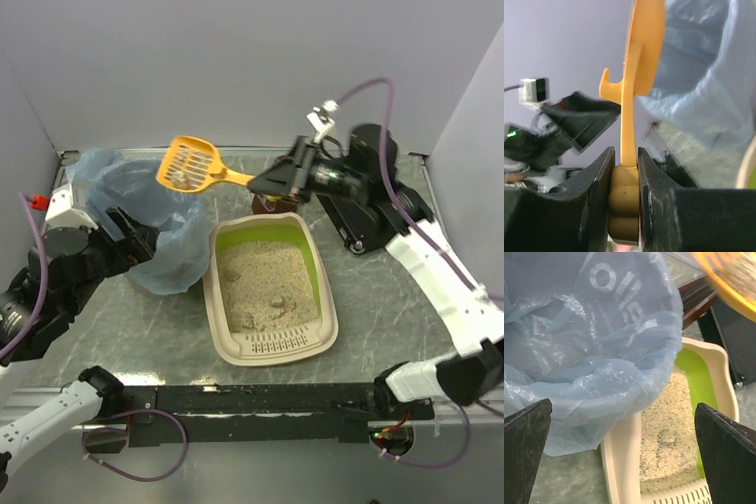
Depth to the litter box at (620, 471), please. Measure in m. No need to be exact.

0.39 m

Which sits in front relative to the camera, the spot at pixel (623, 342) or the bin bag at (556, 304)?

the spot at pixel (623, 342)

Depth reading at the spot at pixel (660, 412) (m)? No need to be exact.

0.55 m

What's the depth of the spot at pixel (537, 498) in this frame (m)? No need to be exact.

0.41 m

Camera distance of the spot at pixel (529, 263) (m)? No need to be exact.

0.33 m

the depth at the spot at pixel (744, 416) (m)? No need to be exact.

0.72 m

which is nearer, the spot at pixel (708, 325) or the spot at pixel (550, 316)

the spot at pixel (550, 316)

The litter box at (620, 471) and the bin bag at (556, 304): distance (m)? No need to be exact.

0.29 m

